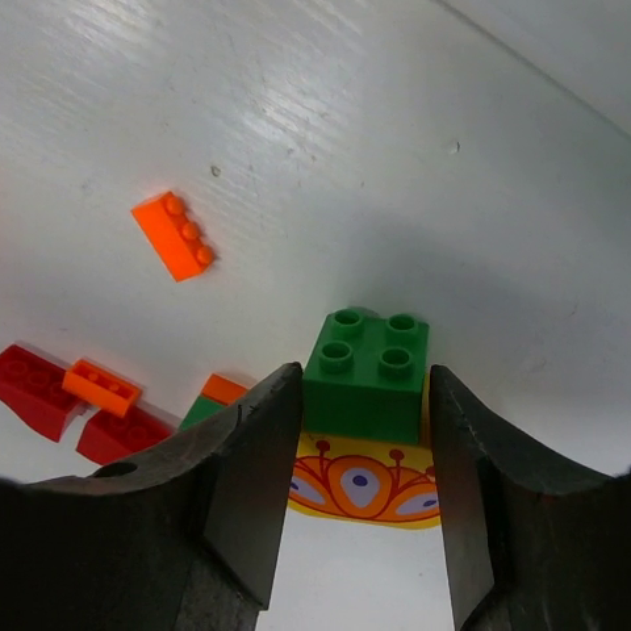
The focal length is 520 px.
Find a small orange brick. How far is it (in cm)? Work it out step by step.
Location: (172, 234)
Opposite edges: (151, 199), (201, 273)
Apparent span = sqrt((201 - 151)^2 + (273 - 199)^2) = 89 px
Actual span: about 2.4 cm
Distance = focal length * actual span / apparent span = 520 * 2.4 / 89 = 14.0 cm
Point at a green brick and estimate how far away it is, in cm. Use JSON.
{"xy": [367, 368], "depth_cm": 13.7}
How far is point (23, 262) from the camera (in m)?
0.164
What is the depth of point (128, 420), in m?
0.187
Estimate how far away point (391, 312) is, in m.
0.156
